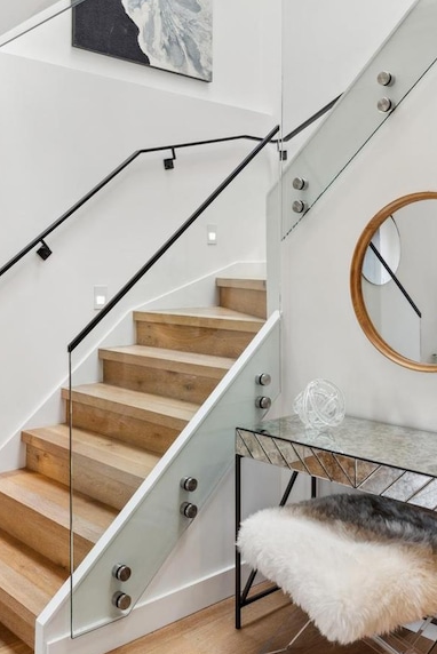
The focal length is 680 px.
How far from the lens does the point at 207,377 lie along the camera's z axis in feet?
9.15

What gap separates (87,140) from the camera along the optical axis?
146 inches

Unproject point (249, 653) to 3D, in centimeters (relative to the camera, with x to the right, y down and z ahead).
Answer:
(12, 115, 252)

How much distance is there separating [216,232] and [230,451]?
36.6 inches

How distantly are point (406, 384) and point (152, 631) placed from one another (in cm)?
133

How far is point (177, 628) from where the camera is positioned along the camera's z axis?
2706mm

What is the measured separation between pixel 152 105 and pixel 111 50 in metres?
0.39

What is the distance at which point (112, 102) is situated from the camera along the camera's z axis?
3.81m

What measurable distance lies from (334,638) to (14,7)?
8.32ft

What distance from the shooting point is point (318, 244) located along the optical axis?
9.36 ft

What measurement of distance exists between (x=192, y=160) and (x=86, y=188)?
27.4 inches

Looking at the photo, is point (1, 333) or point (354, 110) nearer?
point (354, 110)

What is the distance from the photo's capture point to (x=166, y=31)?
4.09 m

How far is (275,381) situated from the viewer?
9.83 ft

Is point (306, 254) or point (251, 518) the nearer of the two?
point (251, 518)

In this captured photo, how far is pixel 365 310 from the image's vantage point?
2664 mm

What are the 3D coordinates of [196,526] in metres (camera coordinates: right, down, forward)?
(-0.09, 0.79, 2.79)

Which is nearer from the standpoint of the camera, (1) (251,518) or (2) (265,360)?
(1) (251,518)

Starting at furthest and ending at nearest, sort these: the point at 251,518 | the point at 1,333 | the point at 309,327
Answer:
the point at 1,333 > the point at 309,327 > the point at 251,518

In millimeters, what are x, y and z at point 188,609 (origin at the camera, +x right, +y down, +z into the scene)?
(-116, 1110, 2800)

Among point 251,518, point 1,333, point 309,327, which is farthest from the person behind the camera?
point 1,333

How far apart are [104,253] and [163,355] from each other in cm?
127

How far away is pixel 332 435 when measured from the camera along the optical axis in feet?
8.15
